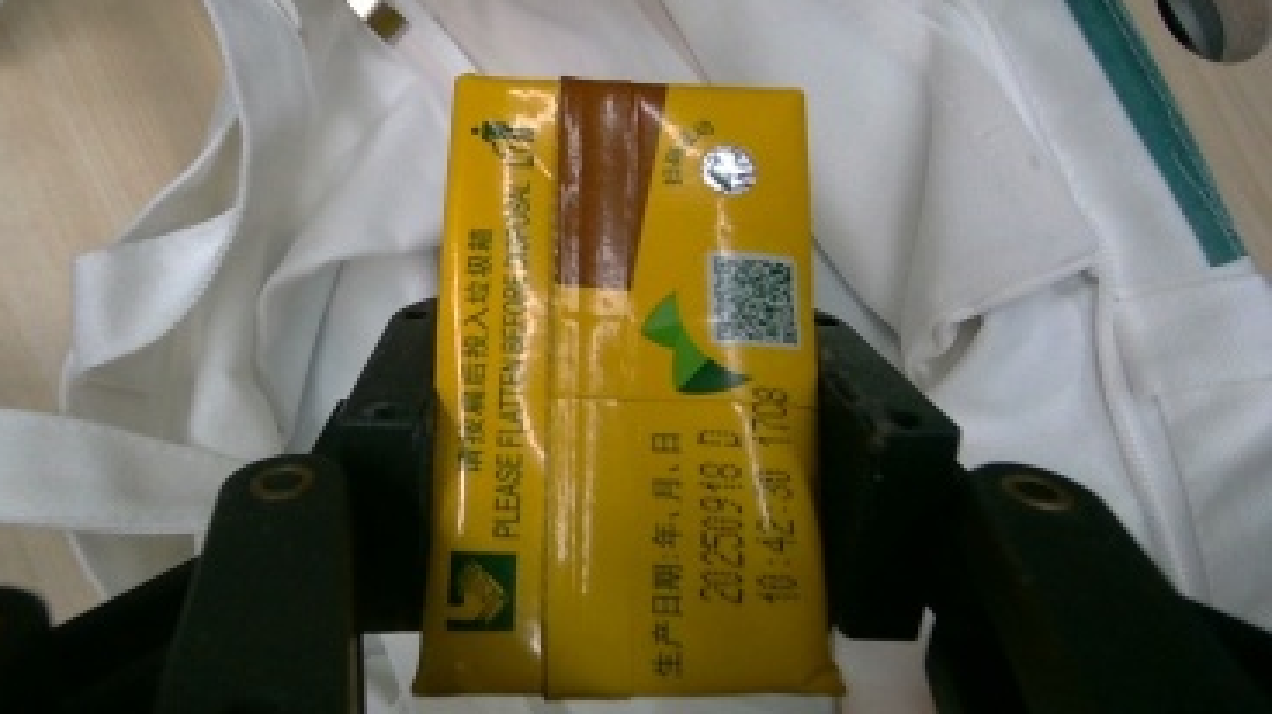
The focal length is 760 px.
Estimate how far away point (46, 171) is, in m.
0.212
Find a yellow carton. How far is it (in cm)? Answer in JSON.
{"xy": [625, 556], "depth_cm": 7.6}
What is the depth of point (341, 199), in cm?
18.8
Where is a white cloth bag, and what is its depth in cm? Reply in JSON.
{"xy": [1013, 268], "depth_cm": 17.9}
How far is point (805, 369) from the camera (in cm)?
8.1
